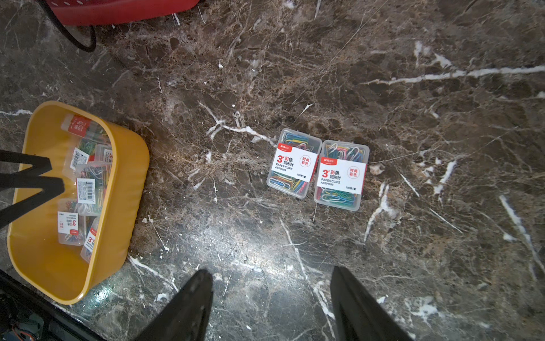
[request] How much further along its pointing direction must the tool tip go to reach the level of the yellow storage box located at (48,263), in mm? Roughly is fine. Answer in JSON.
[reply] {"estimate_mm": 136}
[request] Align with the yellow storage box: left or right? Answer in JSON.
[reply] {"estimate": "left"}
